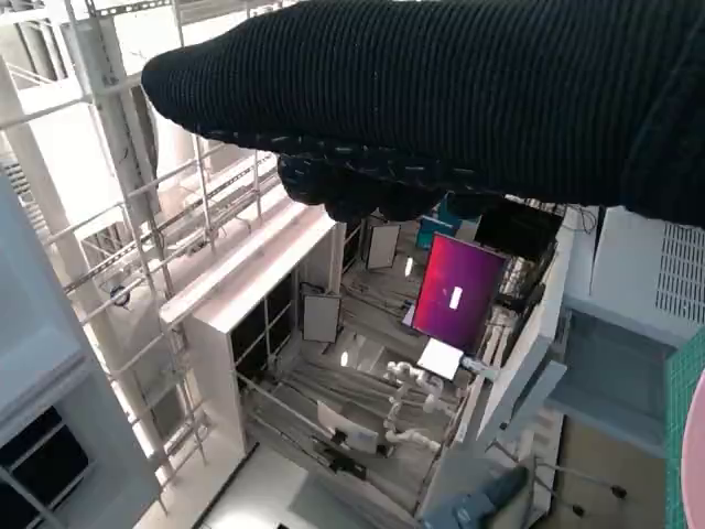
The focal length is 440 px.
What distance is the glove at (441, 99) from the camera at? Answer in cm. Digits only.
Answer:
6.5
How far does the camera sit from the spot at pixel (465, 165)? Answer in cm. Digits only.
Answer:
6.8
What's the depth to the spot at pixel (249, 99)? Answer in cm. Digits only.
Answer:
7.7
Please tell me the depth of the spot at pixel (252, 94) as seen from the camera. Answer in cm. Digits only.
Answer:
7.7
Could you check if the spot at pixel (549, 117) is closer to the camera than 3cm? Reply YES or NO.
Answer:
NO
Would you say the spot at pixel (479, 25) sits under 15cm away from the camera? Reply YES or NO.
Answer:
YES
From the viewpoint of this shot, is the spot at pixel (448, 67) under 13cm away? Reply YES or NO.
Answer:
YES
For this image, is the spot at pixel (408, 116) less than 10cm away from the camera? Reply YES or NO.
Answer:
YES
